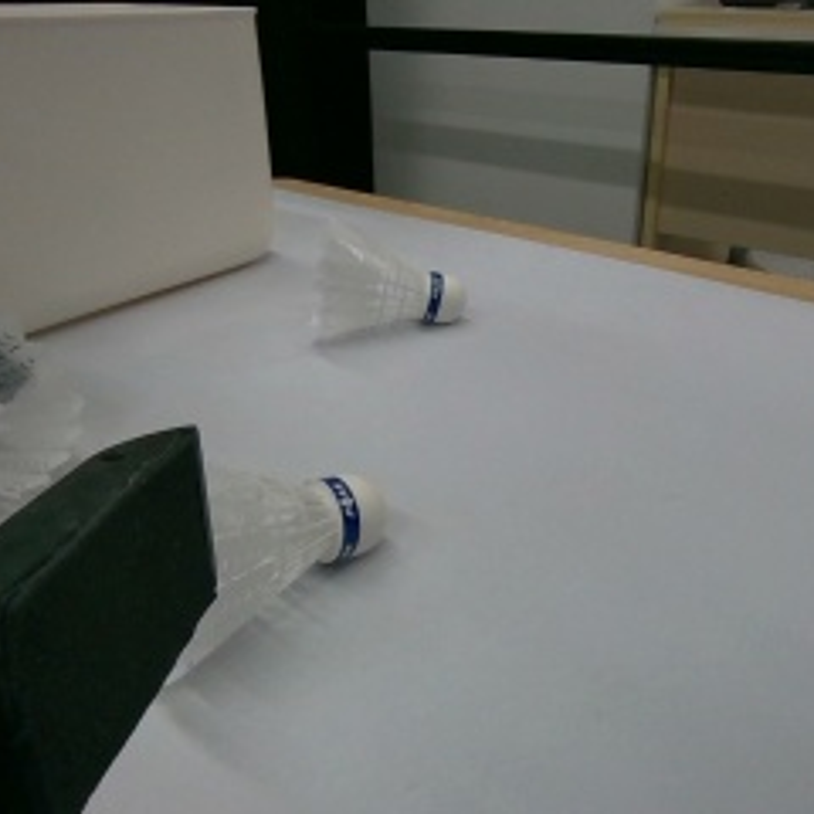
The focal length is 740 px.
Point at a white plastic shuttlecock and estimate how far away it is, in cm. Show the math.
Location: (374, 293)
Edge pixels: (320, 281), (456, 281)
Span in pixels = 456 − 320 = 136 px
True span ≈ 6.9 cm
Distance from the camera = focal length × true span ÷ span in pixels = 740 × 6.9 ÷ 136 = 37.5 cm
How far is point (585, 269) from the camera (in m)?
0.470
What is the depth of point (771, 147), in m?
1.380
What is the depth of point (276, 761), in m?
0.171
